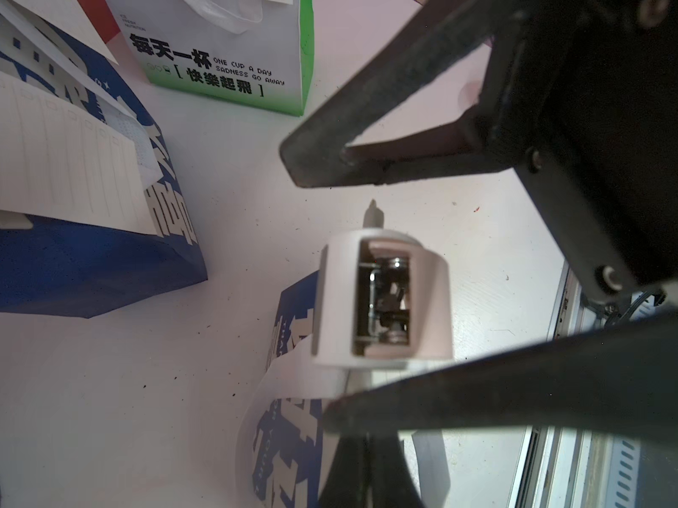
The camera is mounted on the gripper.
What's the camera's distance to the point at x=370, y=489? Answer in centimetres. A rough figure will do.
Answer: Roughly 6 centimetres.
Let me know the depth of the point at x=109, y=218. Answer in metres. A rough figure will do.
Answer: Roughly 0.19 metres.
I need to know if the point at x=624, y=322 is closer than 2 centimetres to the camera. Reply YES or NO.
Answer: NO.
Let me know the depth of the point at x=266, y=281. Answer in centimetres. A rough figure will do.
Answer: Roughly 35 centimetres.
